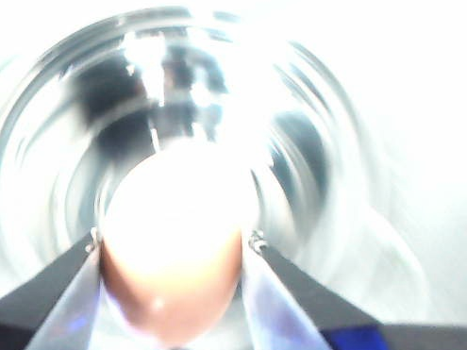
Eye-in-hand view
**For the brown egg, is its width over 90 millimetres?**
no

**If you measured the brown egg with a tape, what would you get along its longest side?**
57 millimetres

